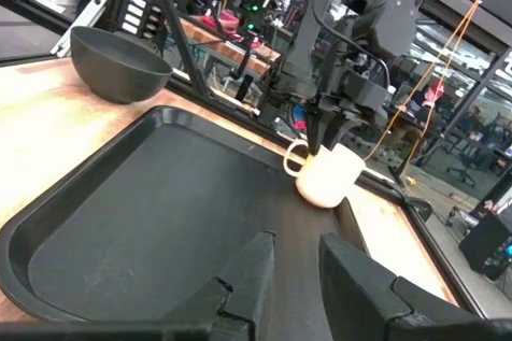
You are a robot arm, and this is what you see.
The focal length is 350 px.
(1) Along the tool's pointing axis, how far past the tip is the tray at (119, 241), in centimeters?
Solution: 17.6 centimeters
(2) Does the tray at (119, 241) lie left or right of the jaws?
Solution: left
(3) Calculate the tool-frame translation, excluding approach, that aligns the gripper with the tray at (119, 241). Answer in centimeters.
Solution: left: 14.2 centimeters; down: 9.3 centimeters
